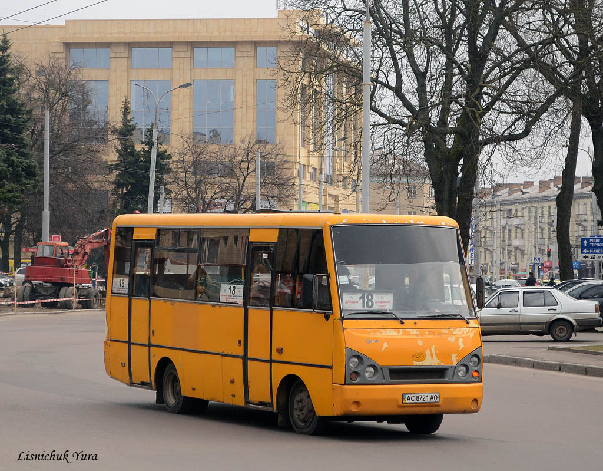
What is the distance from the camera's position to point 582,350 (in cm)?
2145

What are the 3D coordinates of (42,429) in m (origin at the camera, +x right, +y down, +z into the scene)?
(-2.83, 2.11, 10.52)

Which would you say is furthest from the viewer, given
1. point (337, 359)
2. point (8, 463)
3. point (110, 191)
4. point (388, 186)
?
point (110, 191)

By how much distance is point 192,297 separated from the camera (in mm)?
12281

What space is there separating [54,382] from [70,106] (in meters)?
54.0

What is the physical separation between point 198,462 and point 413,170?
2609cm

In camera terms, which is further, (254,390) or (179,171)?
(179,171)

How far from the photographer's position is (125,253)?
13.9m

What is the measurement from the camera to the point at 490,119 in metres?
29.3

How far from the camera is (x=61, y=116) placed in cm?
6388

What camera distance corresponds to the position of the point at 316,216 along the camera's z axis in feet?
34.7

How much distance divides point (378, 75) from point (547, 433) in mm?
21333

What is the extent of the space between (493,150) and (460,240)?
19445 millimetres

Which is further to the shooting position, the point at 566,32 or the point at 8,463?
the point at 566,32

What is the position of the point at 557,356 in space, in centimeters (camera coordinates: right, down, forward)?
(556, 263, 2089)

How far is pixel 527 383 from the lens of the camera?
1705cm

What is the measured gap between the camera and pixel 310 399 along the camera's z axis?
10195 millimetres

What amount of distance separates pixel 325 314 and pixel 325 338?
24cm

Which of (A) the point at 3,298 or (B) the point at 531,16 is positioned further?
(A) the point at 3,298

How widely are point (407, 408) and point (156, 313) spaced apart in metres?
4.47

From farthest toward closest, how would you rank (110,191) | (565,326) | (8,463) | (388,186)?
1. (110,191)
2. (388,186)
3. (565,326)
4. (8,463)

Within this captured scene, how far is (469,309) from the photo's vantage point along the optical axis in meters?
10.5

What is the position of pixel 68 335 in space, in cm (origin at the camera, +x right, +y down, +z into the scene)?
(-691, 295, 2862)
